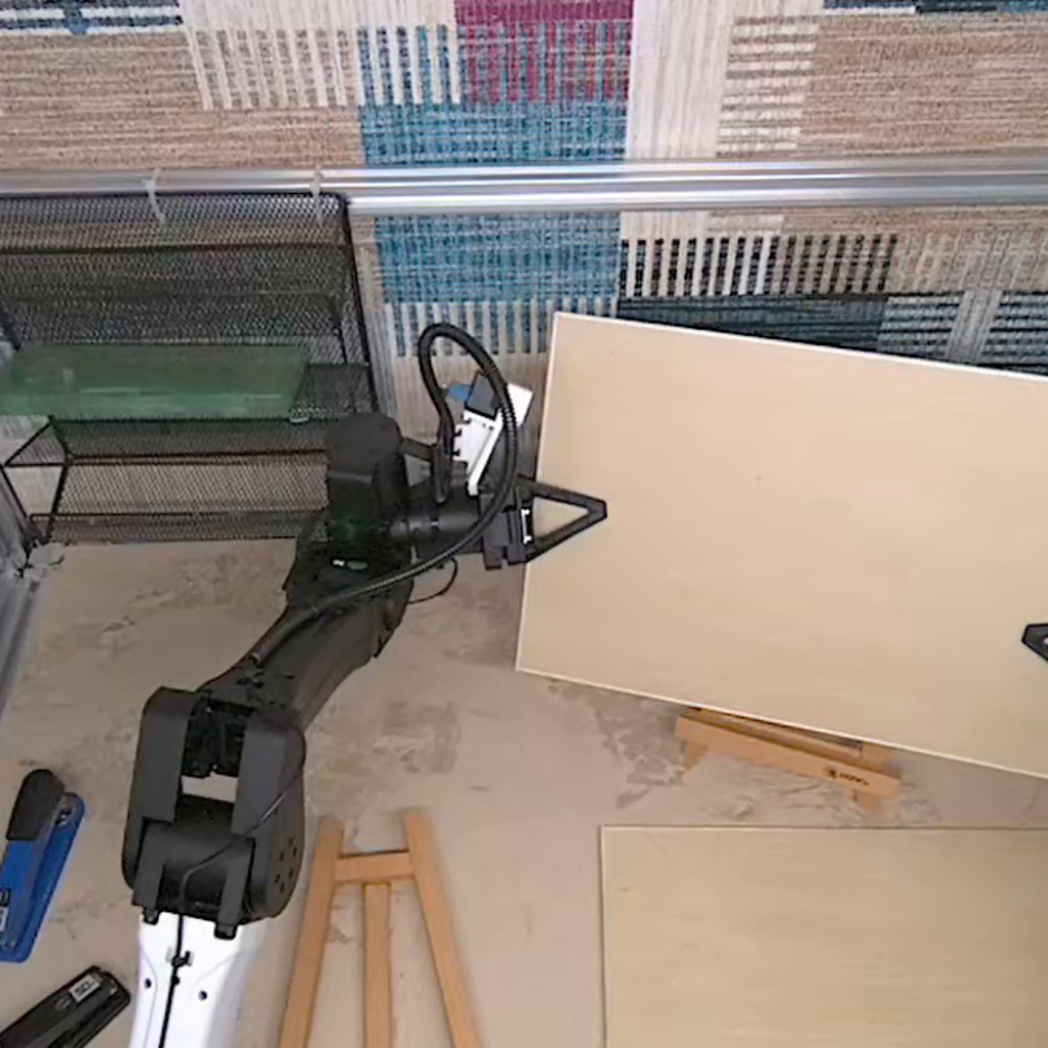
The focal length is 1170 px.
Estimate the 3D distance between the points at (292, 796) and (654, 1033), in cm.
36.9
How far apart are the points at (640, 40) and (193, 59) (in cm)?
33.8
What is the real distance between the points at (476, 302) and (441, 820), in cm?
47.2
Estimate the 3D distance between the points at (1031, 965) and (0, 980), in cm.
81.3
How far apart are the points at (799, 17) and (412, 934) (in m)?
0.762
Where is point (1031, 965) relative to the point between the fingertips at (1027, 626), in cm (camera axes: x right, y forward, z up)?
2.2, 4.4, -26.8
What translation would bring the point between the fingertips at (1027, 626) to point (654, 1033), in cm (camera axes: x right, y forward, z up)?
-28.1, 0.1, -30.7
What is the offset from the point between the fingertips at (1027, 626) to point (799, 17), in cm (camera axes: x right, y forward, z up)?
-17.4, -1.0, 45.4
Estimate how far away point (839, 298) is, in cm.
108.3
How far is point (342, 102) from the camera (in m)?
0.921
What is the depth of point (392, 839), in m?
0.987
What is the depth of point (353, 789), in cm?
103.4
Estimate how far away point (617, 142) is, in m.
0.955
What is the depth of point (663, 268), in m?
1.055
